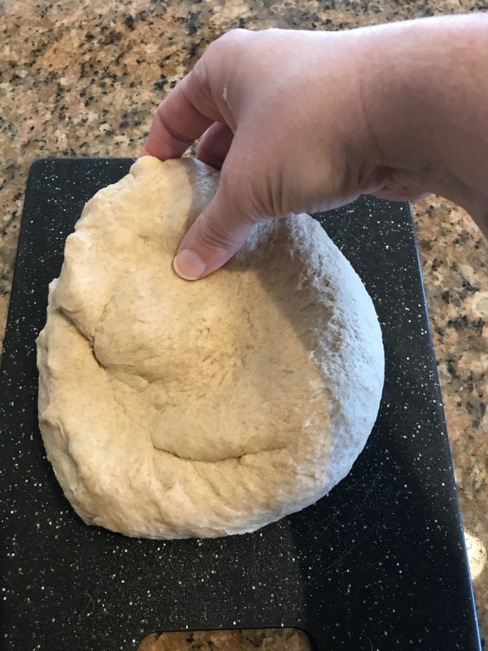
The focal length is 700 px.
Question: Need depth of the dough located at (201, 365) from the camera. In inches, please. Roughly is fine. Number only.
Answer: 17

Question: Give the depth of point (283, 327) relative to the camera. In inches, please. Roughly is fine. Number only.
Answer: 17

Question: Say how far point (325, 67) is from the dough located at (201, 365). In inches, please. Roughly is fine. Number only.
Answer: 8

